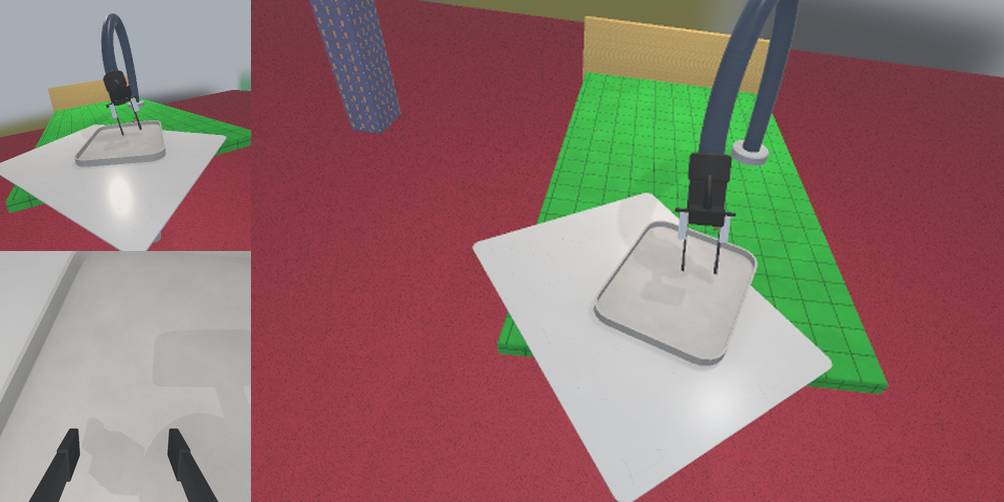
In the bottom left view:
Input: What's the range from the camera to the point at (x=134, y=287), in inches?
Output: 5.8 in
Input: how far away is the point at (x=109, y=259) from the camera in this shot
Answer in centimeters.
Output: 16.1 cm
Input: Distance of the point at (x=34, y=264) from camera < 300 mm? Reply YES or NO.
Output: YES
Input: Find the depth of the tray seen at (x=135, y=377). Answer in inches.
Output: 4.7 in
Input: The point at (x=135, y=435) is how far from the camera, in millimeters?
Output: 108 mm
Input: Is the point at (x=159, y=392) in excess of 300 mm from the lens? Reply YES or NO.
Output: NO
